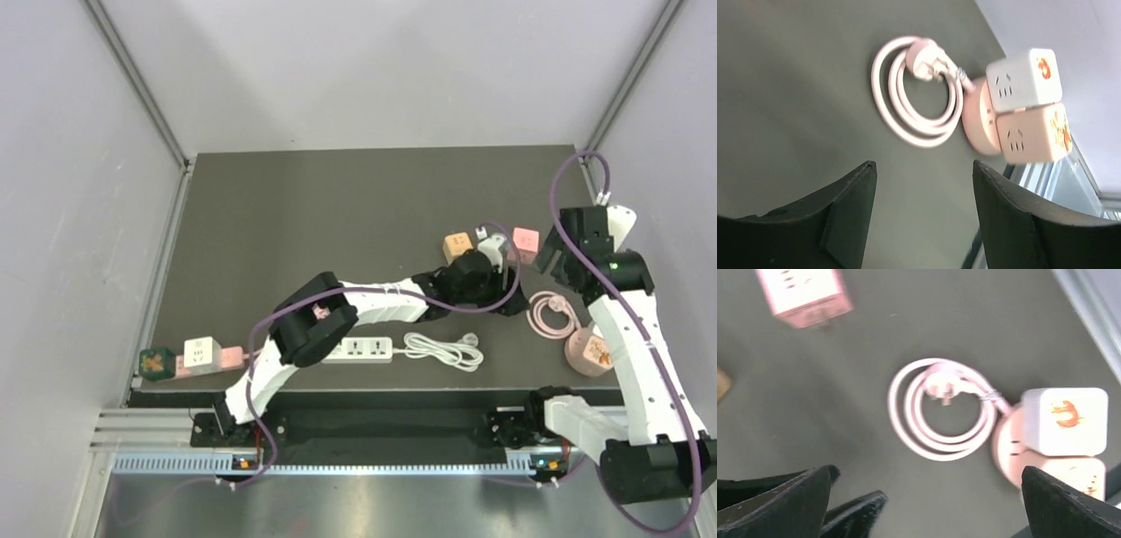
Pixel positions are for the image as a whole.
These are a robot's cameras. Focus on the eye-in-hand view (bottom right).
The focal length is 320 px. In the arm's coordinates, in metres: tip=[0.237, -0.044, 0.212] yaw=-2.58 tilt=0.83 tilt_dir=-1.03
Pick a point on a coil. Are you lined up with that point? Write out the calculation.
Coil: at (937, 453)
Spot straight below the gripper: (923, 440)
Error right in the picture ~ 0.015 m
Error up in the picture ~ -0.015 m
Picture right, in the arm's axes = (cos(yaw), sin(yaw)) = (cos(-2.58), sin(-2.58)) = (-0.846, -0.533)
Picture up, in the arm's axes = (-sin(yaw), cos(yaw)) = (0.533, -0.846)
Move = error right * picture right + error up * picture up = 0.015 * (-0.846, -0.533) + (-0.015) * (0.533, -0.846) = (-0.021, 0.005) m
Goal = tip + move = (0.237, -0.044) + (-0.021, 0.005) = (0.216, -0.039) m
Distance to move = sqrt((-0.021)**2 + 0.005**2) = 0.022 m
Lined up (within 0.02 m)? 0.022 >= 0.02, so no
